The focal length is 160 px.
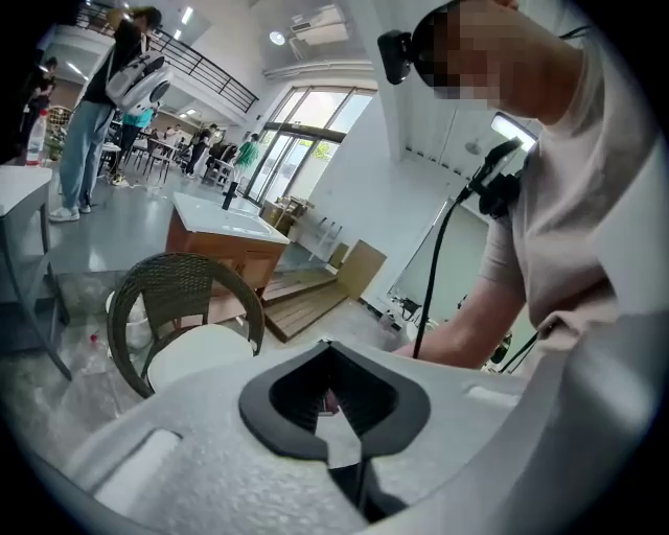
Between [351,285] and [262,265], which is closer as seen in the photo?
[262,265]

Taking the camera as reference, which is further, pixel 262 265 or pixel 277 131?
pixel 277 131

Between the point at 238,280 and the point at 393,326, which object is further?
the point at 393,326

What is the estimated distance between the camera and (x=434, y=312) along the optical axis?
2694 mm

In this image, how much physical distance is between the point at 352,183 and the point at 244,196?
156.51 inches

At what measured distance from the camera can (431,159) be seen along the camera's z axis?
92.56 inches

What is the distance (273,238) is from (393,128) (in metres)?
2.47

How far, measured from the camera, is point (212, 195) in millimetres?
3570

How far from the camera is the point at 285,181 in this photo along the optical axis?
4195mm

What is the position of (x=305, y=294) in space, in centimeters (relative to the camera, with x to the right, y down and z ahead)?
(-34.0, 36.1, 197.6)

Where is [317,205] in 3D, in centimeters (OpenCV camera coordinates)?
(-33.7, -135.6, 337.8)

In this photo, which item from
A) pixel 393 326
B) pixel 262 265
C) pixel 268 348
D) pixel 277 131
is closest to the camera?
pixel 262 265

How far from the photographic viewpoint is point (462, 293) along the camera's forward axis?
98.48 inches

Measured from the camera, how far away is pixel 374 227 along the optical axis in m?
2.92

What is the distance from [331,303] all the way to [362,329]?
0.57m

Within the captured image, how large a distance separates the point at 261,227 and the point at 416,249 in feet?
8.58

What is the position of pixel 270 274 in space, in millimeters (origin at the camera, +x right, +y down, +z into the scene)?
(-430, 58, 1048)

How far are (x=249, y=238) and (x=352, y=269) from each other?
8.066 feet

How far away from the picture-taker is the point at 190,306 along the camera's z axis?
50.4 centimetres

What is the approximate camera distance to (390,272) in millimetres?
2838

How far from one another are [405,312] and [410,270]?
815 millimetres

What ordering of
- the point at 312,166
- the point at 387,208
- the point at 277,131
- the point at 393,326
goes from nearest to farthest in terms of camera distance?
the point at 393,326
the point at 387,208
the point at 312,166
the point at 277,131

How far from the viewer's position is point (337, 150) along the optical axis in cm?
316.8
